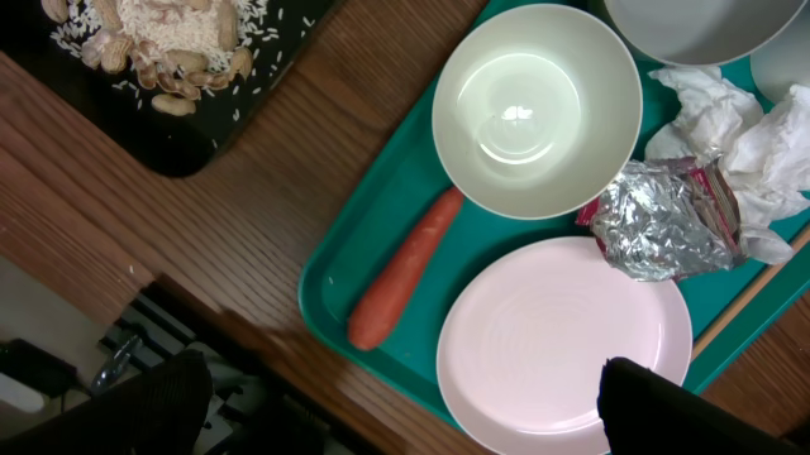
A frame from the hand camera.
The gripper-frame vertical offset from the gripper line to the bowl at (538, 99) comes out to 30 mm up.
Along the tool axis, the bowl at (538, 99) sits beyond the tool tip by 211 mm.
The black tray at (175, 144) is located 259 mm from the end effector's fingertips.
To center on the bowl at (538, 99), the arm must translate right.
The range from the camera to the orange carrot at (384, 302) is 281 mm.
